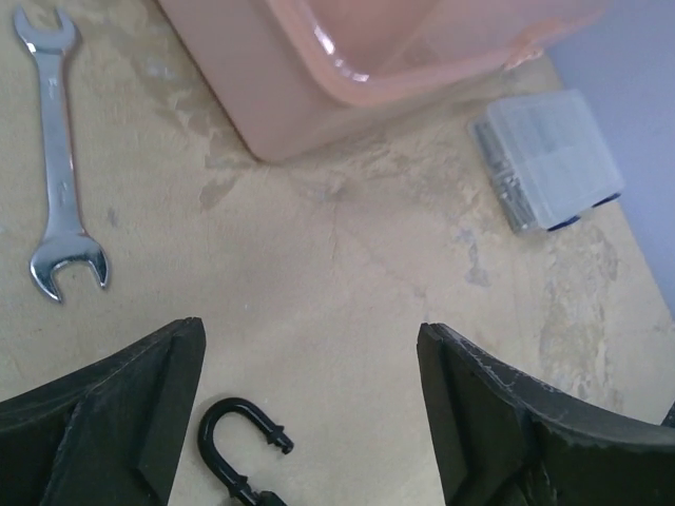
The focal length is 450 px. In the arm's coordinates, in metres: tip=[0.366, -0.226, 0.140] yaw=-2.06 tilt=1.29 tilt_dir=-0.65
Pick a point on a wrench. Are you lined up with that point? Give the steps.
Wrench: at (68, 247)
Where the gripper would land if lowered straight down: (198, 379)
Gap right in the image ≈ -0.077 m
Gap up in the image ≈ 0.059 m
Image right, in the arm's axes = (cos(yaw), sin(yaw)) = (cos(-2.06), sin(-2.06)) = (-0.470, -0.883)
Image up, in the arm's axes = (-sin(yaw), cos(yaw)) = (0.883, -0.470)
Move = gap right · image right + gap up · image up = -0.077 · (-0.470, -0.883) + 0.059 · (0.883, -0.470) = (0.088, 0.040) m
Target = tip + move = (0.366, -0.226) + (0.088, 0.040) = (0.454, -0.186) m
Distance to move = √(0.088² + 0.040²) = 0.097 m
Lined up (within 0.02 m)? 0.097 ≥ 0.02, so no
